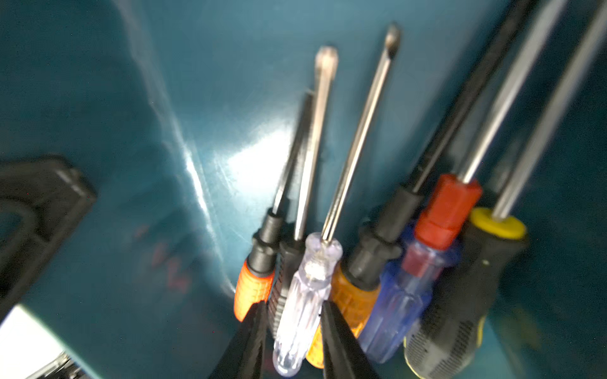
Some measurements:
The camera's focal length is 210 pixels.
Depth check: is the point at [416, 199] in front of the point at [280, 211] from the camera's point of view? yes
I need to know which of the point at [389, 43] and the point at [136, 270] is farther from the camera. point at [136, 270]
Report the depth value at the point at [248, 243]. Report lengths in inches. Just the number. 4.6
